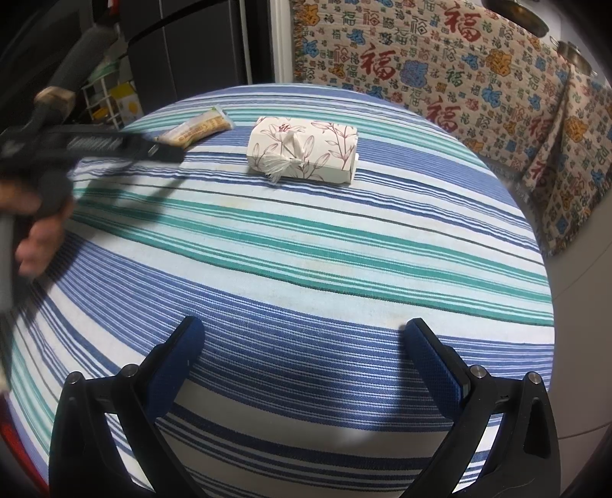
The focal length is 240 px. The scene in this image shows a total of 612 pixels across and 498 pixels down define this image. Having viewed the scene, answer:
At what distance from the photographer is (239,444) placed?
0.08m

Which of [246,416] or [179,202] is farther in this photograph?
[179,202]

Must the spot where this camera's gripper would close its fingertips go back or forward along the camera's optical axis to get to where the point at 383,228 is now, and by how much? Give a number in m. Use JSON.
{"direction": "forward", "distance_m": 0.023}

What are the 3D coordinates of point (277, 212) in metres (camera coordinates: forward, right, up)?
(0.161, -0.018, 0.029)

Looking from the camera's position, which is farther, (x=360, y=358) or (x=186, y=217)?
(x=186, y=217)

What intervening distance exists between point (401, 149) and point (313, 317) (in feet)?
0.67

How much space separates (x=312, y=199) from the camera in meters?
0.17

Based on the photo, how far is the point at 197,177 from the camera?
189mm

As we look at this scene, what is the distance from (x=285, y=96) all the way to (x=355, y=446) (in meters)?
0.43

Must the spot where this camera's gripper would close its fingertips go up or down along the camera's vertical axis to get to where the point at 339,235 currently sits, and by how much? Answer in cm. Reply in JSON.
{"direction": "up", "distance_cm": 4.8}

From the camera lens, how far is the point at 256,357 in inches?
4.11

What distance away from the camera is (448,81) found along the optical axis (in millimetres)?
492

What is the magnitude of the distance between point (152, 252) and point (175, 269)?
0.03m

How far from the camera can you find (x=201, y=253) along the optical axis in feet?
0.46

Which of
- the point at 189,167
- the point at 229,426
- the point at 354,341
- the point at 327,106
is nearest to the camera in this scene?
the point at 229,426

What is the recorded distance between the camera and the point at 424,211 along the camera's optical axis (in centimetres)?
16.4

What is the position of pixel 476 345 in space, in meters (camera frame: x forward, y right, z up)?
(0.102, 0.100, -0.052)

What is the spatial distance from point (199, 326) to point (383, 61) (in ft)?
2.77

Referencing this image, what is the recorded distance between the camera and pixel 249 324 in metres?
0.11

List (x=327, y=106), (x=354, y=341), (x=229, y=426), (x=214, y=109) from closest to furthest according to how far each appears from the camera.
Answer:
(x=229, y=426), (x=354, y=341), (x=214, y=109), (x=327, y=106)

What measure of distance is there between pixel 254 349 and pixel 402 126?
0.31 metres

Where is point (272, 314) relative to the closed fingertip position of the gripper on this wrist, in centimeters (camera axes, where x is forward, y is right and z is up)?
(-1.2, -1.7, 0.6)

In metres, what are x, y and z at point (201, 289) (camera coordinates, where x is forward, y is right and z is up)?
(0.125, -0.058, -0.019)

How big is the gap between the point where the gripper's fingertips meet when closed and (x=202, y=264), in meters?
0.07

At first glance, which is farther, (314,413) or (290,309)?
(290,309)

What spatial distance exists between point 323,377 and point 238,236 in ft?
0.32

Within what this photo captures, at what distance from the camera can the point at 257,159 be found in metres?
0.17
